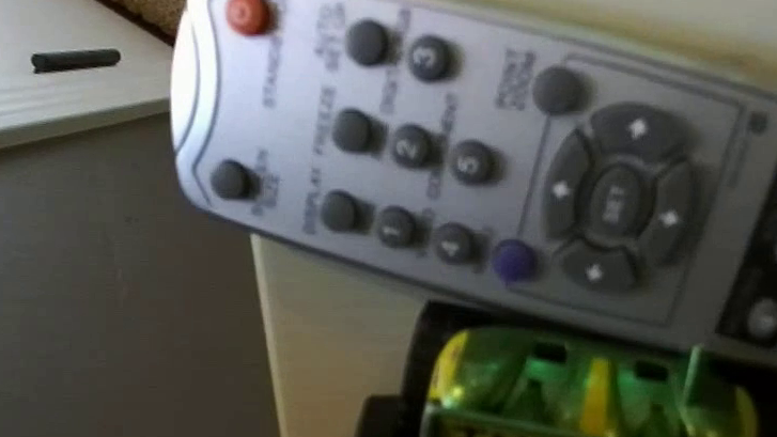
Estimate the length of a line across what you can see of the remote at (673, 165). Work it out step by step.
True size: about 4.4 cm
Endpoints: (630, 340), (699, 62)
Apparent size = sqrt((699 - 630)^2 + (340 - 62)^2) = 286 px
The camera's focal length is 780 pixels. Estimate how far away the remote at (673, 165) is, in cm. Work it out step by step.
Depth = focal length * true size / apparent size = 780 * 4.4 / 286 = 12.0 cm
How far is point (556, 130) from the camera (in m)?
0.119
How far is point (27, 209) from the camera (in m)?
0.460
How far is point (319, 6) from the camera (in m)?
0.121
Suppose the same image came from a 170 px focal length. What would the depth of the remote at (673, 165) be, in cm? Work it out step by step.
Depth = focal length * true size / apparent size = 170 * 4.4 / 286 = 2.6 cm
